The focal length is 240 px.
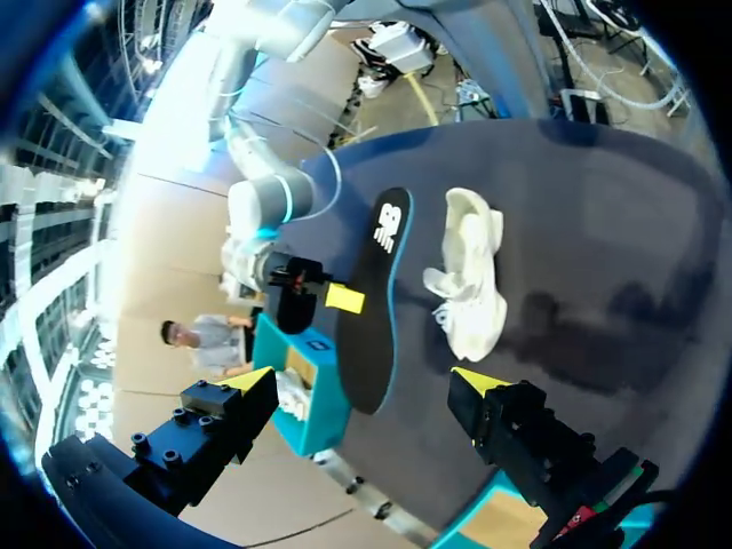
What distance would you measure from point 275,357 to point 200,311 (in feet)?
6.241

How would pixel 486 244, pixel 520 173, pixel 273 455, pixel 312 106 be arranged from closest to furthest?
pixel 486 244
pixel 520 173
pixel 273 455
pixel 312 106

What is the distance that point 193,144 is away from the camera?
1230mm

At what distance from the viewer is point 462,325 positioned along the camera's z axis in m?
0.354

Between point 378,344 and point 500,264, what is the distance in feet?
0.955

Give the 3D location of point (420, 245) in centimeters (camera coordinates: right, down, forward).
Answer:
(12.4, -7.7, 52.1)

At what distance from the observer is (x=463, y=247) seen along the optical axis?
41.3 cm

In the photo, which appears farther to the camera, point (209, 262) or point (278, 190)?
point (209, 262)

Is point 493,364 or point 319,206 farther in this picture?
point 319,206

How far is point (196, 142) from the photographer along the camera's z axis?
1.230m

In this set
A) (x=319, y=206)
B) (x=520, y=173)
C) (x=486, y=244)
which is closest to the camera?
(x=486, y=244)

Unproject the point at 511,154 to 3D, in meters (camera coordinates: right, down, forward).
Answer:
(0.305, -0.258, 0.382)

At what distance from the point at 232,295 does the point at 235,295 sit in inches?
0.74

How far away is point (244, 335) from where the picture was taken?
1.800 m

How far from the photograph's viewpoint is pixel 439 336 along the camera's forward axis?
45.6cm

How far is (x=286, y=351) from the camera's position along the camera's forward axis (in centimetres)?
83.5

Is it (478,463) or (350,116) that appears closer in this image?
(478,463)

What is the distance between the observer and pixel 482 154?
0.431m

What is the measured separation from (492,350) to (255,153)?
628 mm

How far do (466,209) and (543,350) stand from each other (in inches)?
10.97

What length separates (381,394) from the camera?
0.767 ft

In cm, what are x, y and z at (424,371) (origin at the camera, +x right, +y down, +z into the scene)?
(12.6, 18.8, 46.4)

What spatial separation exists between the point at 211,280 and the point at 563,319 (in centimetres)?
257.1
